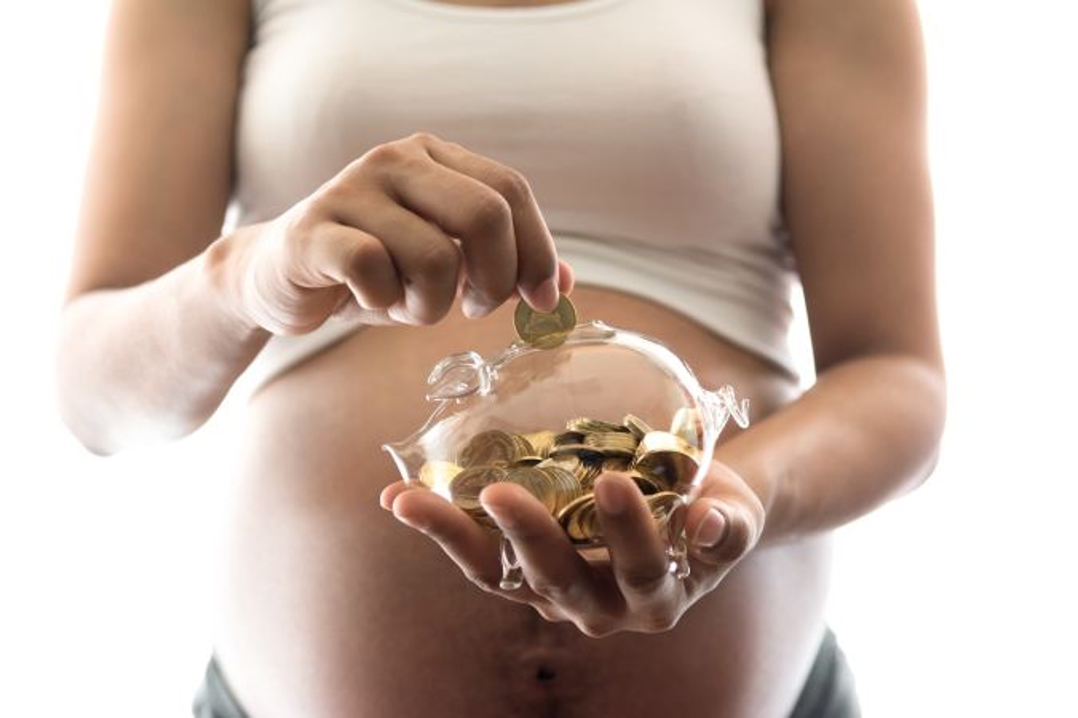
1. Tell me how wide the gold coin located at (666, 460) is. Give it in centimetres.
2.5
2. What's the real length of the glass piggy bank, longest dimension (centimetres)?
14.9
3. The gold coin located at (666, 460) is how far from the camera (centimetres)?
87.2
